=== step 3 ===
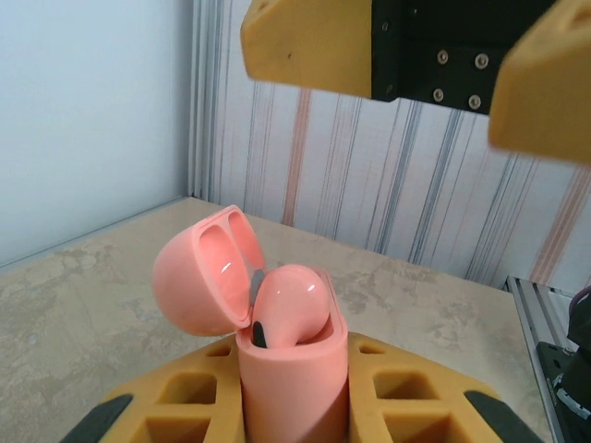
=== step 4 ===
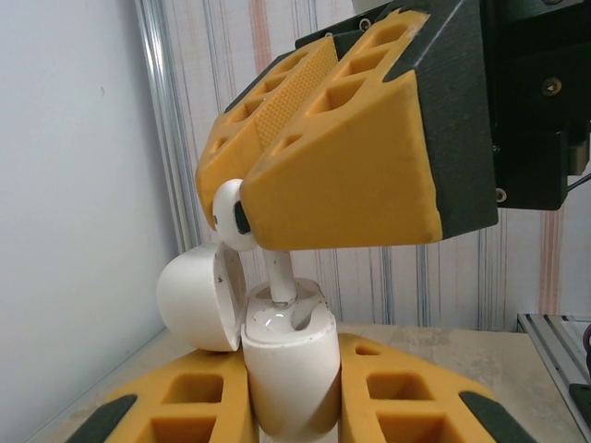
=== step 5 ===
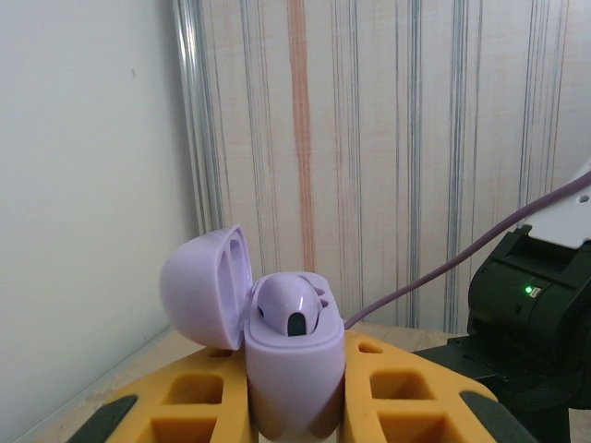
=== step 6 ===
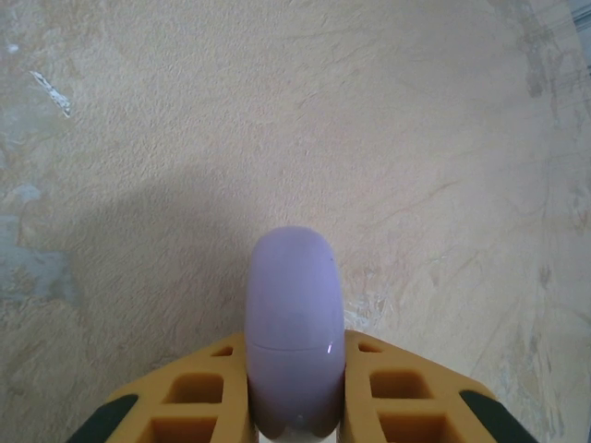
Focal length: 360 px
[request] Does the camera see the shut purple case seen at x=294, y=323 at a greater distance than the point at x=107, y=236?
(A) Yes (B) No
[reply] (B)
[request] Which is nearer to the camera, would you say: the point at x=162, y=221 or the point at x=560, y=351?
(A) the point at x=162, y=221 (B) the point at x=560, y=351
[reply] (A)
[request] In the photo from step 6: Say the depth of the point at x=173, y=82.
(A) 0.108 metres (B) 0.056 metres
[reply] (A)
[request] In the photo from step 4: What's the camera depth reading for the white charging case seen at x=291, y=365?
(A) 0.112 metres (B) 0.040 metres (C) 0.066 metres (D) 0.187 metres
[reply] (C)
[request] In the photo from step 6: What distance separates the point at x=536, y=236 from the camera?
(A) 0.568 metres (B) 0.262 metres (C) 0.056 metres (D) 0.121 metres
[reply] (B)
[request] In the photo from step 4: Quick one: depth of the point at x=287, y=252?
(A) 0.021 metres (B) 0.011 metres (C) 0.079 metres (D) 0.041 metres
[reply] (C)
